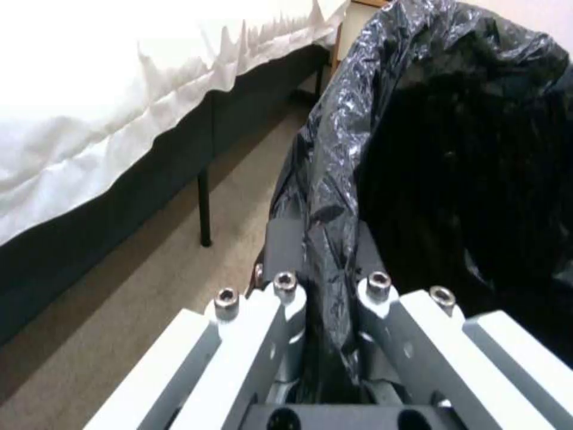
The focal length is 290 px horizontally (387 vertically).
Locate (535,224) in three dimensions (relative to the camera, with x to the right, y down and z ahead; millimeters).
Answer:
(164, 6, 191)

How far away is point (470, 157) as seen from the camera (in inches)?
7.50

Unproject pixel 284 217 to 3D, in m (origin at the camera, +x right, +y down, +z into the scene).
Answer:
(-0.001, 0.001, 0.128)

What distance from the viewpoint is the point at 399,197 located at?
8.29 inches

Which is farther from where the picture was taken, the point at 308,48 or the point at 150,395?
the point at 308,48

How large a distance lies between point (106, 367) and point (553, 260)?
622 millimetres

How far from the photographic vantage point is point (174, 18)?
36.1 cm

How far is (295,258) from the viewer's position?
0.102m

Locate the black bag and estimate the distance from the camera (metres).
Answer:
(333,156), 0.107 metres

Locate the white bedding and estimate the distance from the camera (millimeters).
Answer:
(90, 89), 274 millimeters

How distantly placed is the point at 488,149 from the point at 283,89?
796 millimetres

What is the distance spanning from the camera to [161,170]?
0.491m

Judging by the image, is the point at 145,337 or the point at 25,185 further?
the point at 145,337

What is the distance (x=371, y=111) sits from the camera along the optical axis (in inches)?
4.83

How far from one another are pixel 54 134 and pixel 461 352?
0.319 m

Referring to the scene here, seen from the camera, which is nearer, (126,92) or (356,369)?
(356,369)

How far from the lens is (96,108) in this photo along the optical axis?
0.931ft

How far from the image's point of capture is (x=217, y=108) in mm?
601

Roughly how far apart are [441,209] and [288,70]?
78.1cm
